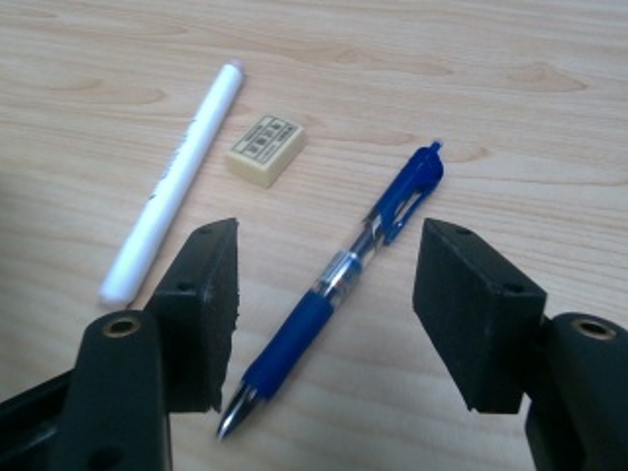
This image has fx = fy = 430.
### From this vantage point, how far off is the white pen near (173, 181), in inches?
about 6.9 inches

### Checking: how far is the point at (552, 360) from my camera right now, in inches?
about 2.7 inches

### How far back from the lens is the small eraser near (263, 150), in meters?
about 0.185 meters

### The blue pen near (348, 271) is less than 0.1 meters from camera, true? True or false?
false

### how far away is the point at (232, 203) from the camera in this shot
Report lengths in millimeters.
about 184 millimeters

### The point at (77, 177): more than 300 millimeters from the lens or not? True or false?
false

